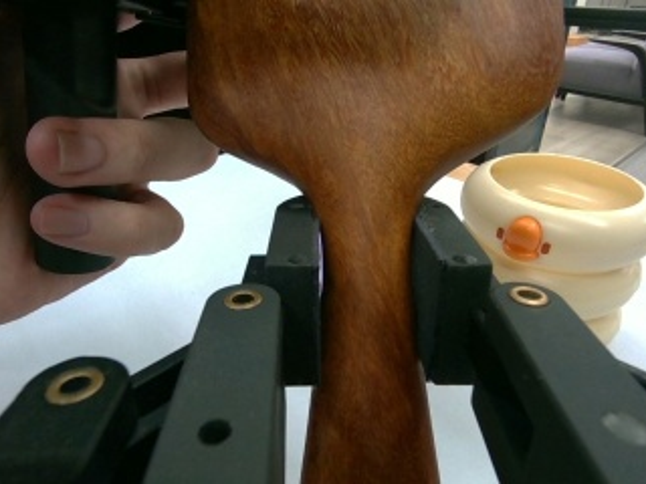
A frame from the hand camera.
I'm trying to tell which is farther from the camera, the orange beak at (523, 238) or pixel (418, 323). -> orange beak at (523, 238)
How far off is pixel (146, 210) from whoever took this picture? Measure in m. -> 0.155
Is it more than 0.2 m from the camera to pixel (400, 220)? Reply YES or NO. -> NO
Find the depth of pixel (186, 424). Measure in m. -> 0.048
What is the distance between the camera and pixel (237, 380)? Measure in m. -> 0.054
